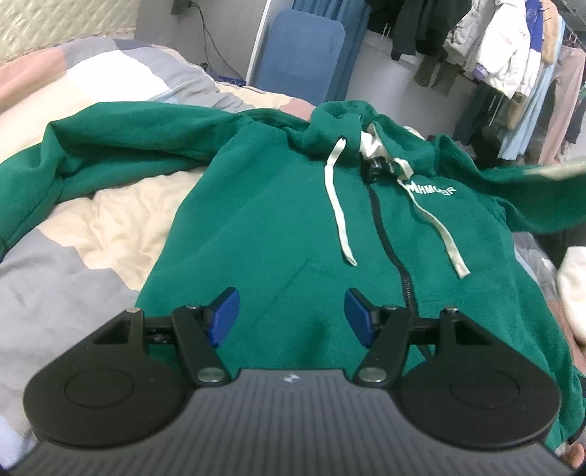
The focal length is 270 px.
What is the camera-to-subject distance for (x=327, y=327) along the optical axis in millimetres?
197

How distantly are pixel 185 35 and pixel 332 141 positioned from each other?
121.1cm

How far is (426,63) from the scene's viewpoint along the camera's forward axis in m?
1.644

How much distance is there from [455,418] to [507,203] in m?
0.549

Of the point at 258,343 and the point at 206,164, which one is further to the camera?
the point at 206,164

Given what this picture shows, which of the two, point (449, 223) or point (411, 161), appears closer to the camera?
point (449, 223)

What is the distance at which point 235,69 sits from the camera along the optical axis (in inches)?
46.66

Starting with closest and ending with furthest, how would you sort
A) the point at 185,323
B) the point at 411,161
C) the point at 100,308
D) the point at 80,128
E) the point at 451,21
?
the point at 185,323 → the point at 100,308 → the point at 80,128 → the point at 411,161 → the point at 451,21

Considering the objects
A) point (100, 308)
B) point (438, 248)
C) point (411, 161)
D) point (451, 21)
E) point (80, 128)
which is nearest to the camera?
point (100, 308)

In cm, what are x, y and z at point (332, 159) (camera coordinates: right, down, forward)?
(6.1, -11.0, 42.9)

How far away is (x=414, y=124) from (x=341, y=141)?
2140 millimetres

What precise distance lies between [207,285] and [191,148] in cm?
20.6

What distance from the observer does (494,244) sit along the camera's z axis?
324 mm

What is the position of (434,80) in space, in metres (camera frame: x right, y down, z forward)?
(1.040, -1.103, 1.631)

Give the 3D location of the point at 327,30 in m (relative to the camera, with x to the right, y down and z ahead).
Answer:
(0.159, -0.966, 1.080)

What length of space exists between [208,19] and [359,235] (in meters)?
1.347

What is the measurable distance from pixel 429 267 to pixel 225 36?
135.8cm

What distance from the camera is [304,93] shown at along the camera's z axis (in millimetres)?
1247

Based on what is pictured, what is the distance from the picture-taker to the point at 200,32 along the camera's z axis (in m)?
1.048

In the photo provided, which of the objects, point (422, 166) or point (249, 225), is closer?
point (249, 225)

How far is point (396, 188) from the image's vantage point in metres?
0.450

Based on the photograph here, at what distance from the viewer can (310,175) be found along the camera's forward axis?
0.387 m

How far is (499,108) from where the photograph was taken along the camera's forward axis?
1.244m
